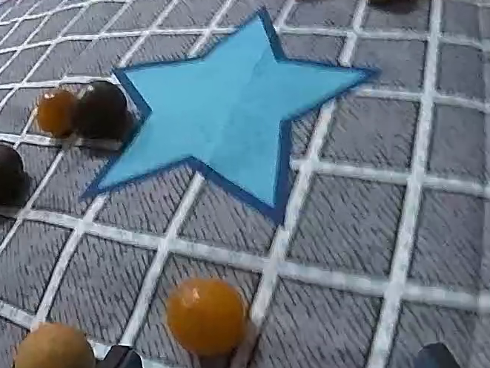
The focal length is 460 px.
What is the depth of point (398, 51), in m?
0.191
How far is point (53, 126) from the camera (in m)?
0.195
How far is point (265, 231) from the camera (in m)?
0.154
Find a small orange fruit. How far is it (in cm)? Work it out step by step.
Pixel: (207, 312)
Endpoints: (166, 317), (245, 317)
Apparent size = 245 - 166 = 79 px
Physical size ~ 2.3 cm
Depth = focal length * physical size / apparent size = 460 * 2.3 / 79 = 13.4 cm
